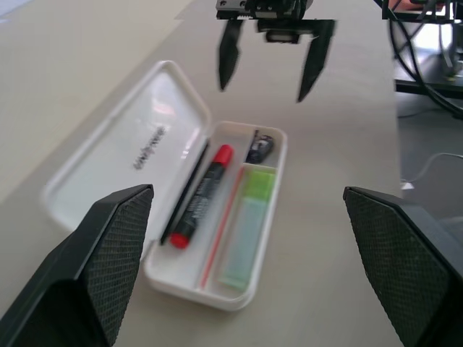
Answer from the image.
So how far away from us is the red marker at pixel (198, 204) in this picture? Depth: 0.265 metres.
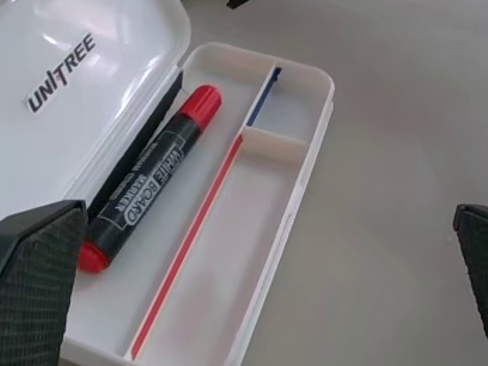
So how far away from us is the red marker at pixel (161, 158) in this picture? Depth: 0.281 metres.
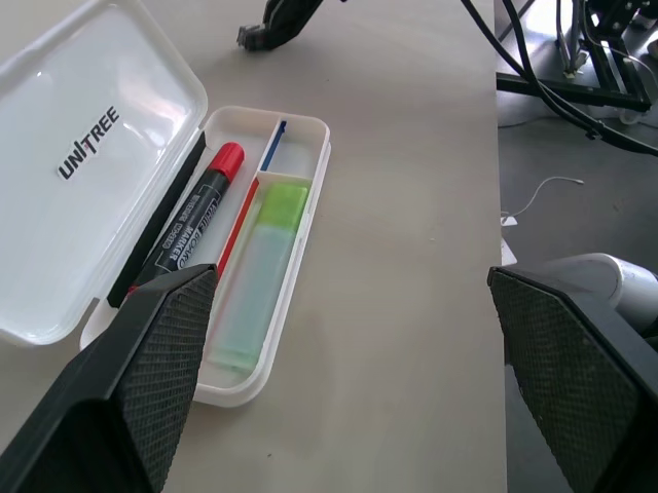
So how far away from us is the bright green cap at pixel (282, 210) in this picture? Depth: 0.252 metres.
